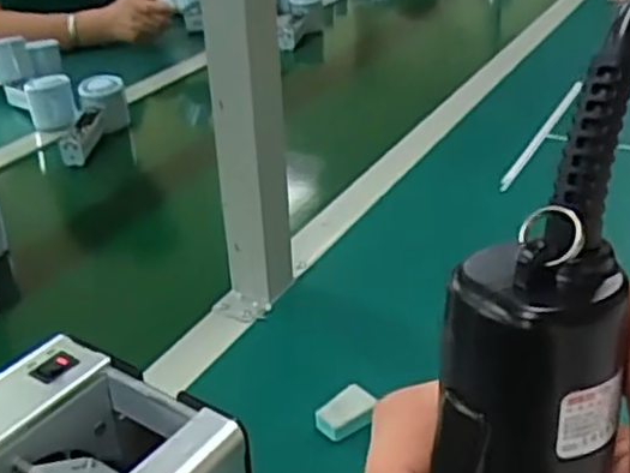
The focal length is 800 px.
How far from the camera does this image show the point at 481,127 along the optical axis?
0.99 m

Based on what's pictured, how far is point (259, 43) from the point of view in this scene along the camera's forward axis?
124.7 centimetres

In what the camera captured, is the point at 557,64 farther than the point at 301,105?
No

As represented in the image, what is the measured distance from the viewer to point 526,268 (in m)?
0.17

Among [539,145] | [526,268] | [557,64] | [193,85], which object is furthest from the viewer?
[193,85]

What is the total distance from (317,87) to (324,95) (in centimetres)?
4.0

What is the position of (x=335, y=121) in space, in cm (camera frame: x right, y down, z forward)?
(4.0, -22.2, 154.6)

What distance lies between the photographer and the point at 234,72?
1.892 ft

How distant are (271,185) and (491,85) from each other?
548mm

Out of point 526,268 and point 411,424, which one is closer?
point 526,268

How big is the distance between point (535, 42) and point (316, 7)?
0.38 m

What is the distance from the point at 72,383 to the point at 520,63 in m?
0.94

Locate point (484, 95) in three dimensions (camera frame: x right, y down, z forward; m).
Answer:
(0.227, -0.189, 1.073)

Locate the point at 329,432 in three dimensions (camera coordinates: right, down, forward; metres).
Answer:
(0.010, 0.130, 0.534)

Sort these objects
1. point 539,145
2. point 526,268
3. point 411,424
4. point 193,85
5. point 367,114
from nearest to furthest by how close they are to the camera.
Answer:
point 526,268 → point 411,424 → point 539,145 → point 193,85 → point 367,114

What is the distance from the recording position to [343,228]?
809 mm

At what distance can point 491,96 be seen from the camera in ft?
3.50

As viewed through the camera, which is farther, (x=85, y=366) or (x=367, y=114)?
(x=367, y=114)

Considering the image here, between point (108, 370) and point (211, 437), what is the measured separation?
7.6 centimetres

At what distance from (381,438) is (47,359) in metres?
0.24

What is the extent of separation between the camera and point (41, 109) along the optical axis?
1.02m

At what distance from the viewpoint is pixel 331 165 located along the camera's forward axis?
162.6 centimetres

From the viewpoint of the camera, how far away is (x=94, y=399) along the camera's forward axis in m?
0.40
